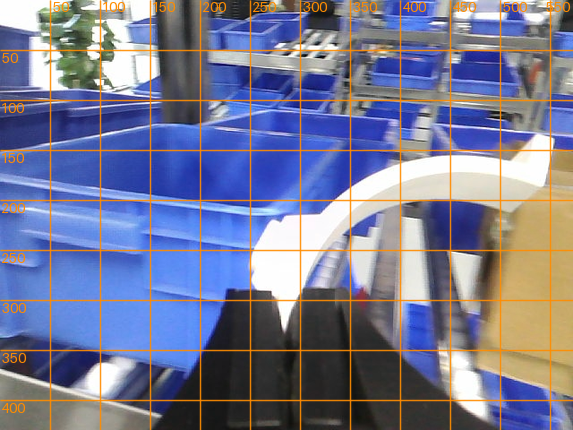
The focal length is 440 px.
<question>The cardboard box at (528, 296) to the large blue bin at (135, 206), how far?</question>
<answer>The segment joining the cardboard box at (528, 296) and the large blue bin at (135, 206) has a length of 339 millimetres.</answer>
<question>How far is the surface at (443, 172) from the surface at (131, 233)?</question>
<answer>The distance of the surface at (443, 172) from the surface at (131, 233) is about 250 millimetres.</answer>
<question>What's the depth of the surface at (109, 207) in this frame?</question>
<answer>The estimated depth of the surface at (109, 207) from the camera is 364 millimetres.</answer>
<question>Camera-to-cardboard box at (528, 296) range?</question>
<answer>The camera is separated from the cardboard box at (528, 296) by 387 millimetres.</answer>
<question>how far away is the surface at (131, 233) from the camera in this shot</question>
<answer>The surface at (131, 233) has a depth from the camera of 358 millimetres.</answer>
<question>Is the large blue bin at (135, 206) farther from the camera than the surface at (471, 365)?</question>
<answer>no</answer>
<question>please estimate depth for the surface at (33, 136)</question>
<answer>The distance from the camera to the surface at (33, 136) is 743 millimetres.</answer>
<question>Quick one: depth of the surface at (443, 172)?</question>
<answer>The surface at (443, 172) lies at roughly 220 millimetres from the camera.</answer>
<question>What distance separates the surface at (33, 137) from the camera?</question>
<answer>Measured from the camera, the surface at (33, 137) is 744 millimetres away.</answer>
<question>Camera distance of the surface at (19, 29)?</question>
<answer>The camera's distance to the surface at (19, 29) comes out to 1114 millimetres.</answer>
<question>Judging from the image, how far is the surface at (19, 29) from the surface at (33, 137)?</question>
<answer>The surface at (19, 29) and the surface at (33, 137) are 556 millimetres apart.</answer>
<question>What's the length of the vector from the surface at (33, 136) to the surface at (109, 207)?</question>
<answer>A string stretched from the surface at (33, 136) to the surface at (109, 207) would measure 488 millimetres.</answer>
